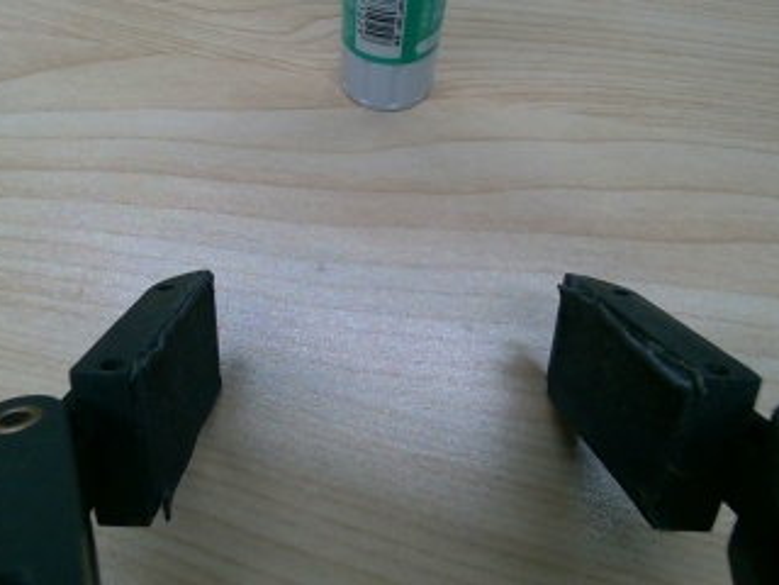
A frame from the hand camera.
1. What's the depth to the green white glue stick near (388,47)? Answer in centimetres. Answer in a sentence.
In camera coordinates, the green white glue stick near (388,47) has a depth of 12.4 centimetres.
